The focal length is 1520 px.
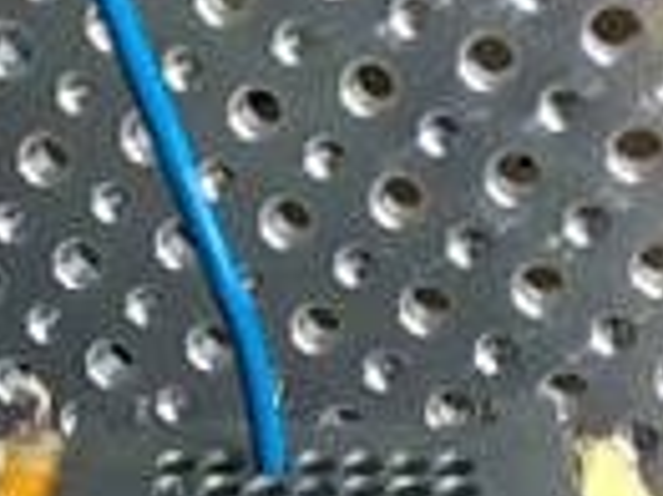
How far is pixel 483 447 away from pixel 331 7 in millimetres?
138

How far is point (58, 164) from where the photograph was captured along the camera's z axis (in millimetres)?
271

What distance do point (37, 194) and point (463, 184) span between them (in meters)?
0.076

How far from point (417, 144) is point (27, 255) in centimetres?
7.5

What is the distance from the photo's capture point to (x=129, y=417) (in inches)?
11.07

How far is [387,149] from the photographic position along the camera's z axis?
0.255 m

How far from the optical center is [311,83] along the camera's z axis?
25.3 cm

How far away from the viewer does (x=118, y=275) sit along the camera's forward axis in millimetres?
272

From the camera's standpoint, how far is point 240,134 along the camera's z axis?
0.259 metres

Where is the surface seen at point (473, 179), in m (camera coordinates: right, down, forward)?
(0.023, -0.011, 0.253)

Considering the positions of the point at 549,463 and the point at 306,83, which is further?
the point at 306,83

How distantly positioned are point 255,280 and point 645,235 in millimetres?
67

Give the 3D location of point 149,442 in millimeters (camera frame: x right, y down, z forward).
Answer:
(-15, 16, 124)

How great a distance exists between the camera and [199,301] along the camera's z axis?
0.270 meters

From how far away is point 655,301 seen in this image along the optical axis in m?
0.254

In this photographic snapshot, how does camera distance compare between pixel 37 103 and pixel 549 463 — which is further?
pixel 37 103

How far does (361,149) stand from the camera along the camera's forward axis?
255 mm

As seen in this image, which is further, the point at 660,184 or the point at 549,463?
the point at 660,184

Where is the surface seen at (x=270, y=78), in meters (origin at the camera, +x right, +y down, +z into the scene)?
(-0.010, -0.028, 0.255)

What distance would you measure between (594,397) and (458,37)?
6.6cm

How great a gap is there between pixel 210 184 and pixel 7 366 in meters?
0.056
